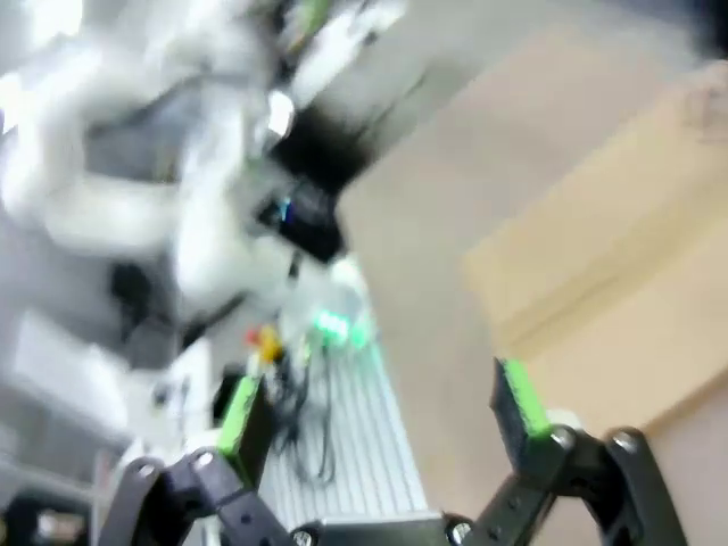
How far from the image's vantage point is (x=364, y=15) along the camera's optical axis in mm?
1562

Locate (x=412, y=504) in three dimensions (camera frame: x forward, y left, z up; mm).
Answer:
(606, -77, -361)

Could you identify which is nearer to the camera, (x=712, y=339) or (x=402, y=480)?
(x=712, y=339)

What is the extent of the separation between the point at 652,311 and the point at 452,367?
10.85 inches

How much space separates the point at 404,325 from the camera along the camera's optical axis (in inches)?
23.36

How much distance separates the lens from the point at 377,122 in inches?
103.16

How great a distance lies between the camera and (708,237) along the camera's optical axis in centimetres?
26.1

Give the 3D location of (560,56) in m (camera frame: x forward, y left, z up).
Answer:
(0.611, -0.350, 0.405)

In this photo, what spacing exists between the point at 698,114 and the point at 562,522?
43.8 centimetres

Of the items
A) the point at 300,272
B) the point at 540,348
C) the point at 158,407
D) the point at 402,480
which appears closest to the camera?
the point at 540,348

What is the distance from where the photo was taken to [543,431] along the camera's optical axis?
0.315ft

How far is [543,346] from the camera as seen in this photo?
33.7 cm

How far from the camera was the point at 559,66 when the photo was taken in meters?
0.602

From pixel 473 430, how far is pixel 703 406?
26.2 centimetres

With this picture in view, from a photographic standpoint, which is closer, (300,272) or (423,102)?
(300,272)

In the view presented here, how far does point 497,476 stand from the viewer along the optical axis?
0.406 metres

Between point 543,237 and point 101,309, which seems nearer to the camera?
point 543,237

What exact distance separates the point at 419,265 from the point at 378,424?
0.301m

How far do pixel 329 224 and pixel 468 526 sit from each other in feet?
7.001

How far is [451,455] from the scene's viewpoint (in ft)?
1.495

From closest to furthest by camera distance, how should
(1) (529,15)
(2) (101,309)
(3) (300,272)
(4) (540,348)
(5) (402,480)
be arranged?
(4) (540,348), (5) (402,480), (3) (300,272), (1) (529,15), (2) (101,309)

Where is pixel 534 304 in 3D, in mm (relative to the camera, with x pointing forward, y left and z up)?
(360, -155, -20)

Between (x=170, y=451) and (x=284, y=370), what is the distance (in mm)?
428
